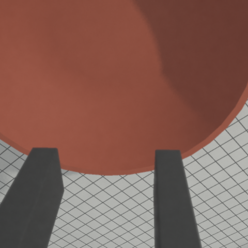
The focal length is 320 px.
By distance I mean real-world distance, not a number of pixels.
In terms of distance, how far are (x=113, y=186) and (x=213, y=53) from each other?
10.5 cm

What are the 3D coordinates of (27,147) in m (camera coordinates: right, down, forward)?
(-0.041, 0.010, 0.141)

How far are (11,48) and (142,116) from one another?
0.206 ft

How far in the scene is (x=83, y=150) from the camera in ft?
0.489

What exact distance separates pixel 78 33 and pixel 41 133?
0.047m

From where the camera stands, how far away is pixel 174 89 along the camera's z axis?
0.144 m

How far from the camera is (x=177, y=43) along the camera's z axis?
0.136 m

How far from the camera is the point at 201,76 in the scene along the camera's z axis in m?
0.134

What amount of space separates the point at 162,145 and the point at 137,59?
40 millimetres

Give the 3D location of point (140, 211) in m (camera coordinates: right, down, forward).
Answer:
(0.011, 0.057, 0.209)

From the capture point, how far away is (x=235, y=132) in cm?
16.7

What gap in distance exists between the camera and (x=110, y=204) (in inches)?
8.14

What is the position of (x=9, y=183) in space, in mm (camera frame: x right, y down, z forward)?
(-68, 35, 199)

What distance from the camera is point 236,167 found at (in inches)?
7.16

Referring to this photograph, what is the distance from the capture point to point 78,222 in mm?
219

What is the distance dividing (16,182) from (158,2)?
8.7cm

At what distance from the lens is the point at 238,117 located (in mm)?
161
